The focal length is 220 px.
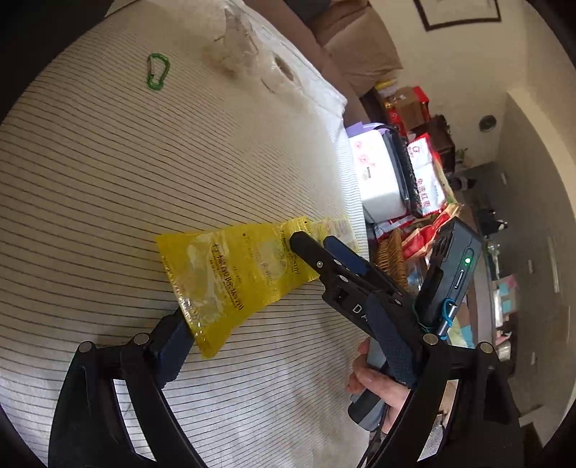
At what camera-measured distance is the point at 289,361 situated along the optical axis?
16.6 cm

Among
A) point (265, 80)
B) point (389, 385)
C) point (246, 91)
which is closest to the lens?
point (389, 385)

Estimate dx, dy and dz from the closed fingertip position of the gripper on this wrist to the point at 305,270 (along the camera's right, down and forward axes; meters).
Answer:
(0.019, 0.002, 0.084)

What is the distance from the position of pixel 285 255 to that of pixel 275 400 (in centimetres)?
12.6

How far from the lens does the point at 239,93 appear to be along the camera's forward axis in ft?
0.666

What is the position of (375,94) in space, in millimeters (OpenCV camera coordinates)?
(696, -1076, 1387)

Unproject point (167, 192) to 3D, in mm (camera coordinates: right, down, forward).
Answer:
(-71, -24, 118)

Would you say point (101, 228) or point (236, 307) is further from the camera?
point (236, 307)

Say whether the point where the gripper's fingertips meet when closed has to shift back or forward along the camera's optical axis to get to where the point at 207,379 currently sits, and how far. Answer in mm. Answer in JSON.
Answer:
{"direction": "back", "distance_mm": 26}

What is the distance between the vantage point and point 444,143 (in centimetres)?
185.1

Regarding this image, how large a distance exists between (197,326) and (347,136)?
0.477 metres

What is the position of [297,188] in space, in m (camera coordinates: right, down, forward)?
(0.014, -0.050, 0.250)

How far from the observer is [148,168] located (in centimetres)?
11.0

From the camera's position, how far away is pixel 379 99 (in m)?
1.361

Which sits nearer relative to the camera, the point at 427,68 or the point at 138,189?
the point at 138,189

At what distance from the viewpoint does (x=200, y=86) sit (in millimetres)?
156

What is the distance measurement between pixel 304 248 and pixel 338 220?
0.510 feet

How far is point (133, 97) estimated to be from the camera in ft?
0.335

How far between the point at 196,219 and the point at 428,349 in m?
0.141

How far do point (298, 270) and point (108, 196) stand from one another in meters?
0.166

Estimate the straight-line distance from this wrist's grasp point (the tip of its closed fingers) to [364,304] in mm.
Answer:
55

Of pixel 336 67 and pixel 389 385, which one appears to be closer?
pixel 389 385

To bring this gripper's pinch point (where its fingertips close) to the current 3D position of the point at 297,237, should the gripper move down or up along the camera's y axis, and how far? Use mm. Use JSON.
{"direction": "up", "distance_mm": 31}

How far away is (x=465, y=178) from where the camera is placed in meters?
2.465

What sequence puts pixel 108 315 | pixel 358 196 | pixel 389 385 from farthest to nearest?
pixel 358 196 > pixel 389 385 > pixel 108 315

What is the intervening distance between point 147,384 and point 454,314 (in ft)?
0.593

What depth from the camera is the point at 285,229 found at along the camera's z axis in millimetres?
206
